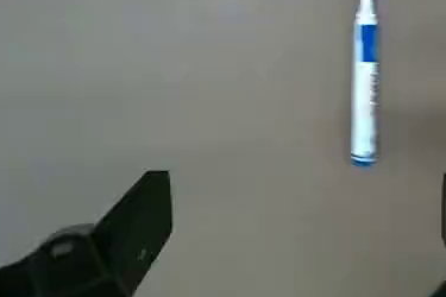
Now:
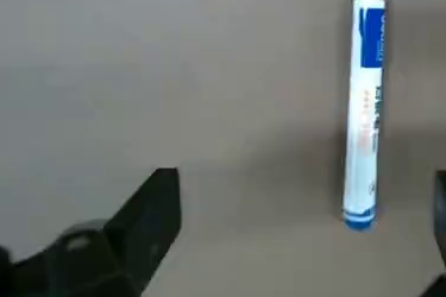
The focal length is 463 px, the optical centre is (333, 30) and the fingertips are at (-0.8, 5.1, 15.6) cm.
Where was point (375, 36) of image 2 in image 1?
[369, 42]
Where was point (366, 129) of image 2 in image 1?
[366, 101]
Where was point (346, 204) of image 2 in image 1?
[354, 150]
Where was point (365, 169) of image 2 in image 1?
[367, 127]
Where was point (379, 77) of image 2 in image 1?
[375, 69]
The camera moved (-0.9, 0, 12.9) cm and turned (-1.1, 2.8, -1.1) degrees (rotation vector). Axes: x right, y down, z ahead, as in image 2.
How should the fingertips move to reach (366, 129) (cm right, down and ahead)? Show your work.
Same point in image 1: (366, 101)
Lens distortion: small
Without the rotation = (366, 101) rotated by (1.1, -2.8, 1.1) degrees = (342, 92)
Disparity in y = 92 - 129 = -37 px
Pixels from centre = 92 - 30 = 62 px
Depth = (focal length · move down - pixels from centre · move ahead) / disparity = (463 · 0 - 62 · 12.9) / (-37) = (0 - 799.8) / (-37) = -799.8 / (-37) = 21.6 cm
Right of the camera = (x - centre x) · depth / focal length = (366 - 333) · 21.6 / 463 = 1.5 cm
Down from the camera = (y - centre y) · depth / focal length = (129 - 30) · 21.6 / 463 = 4.6 cm
From the fingertips = (right, down, depth) - fingertips = (1.5, 4.6, 21.6) - (-0.8, 5.1, 15.6) = (2.3, -0.5, 6.0) cm
Between the fingers? no
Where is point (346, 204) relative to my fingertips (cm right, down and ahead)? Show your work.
Same point in image 1: (354, 150)
Lens distortion: small
Without the rotation = (354, 150) rotated by (1.1, -2.8, 1.1) degrees = (329, 141)
Disparity in y = 141 - 204 = -63 px
Pixels from centre = 141 - 30 = 111 px
Depth = (focal length · move down - pixels from centre · move ahead) / disparity = (463 · 0 - 111 · 12.9) / (-63) = (0 - 1431.9) / (-63) = -1431.9 / (-63) = 22.7 cm
Right of the camera = (x - centre x) · depth / focal length = (346 - 333) · 22.7 / 463 = 0.6 cm
Down from the camera = (y - centre y) · depth / focal length = (204 - 30) · 22.7 / 463 = 8.5 cm
From the fingertips = (right, down, depth) - fingertips = (0.6, 8.5, 22.7) - (-0.8, 5.1, 15.6) = (1.4, 3.4, 7.1) cm
Between the fingers? no
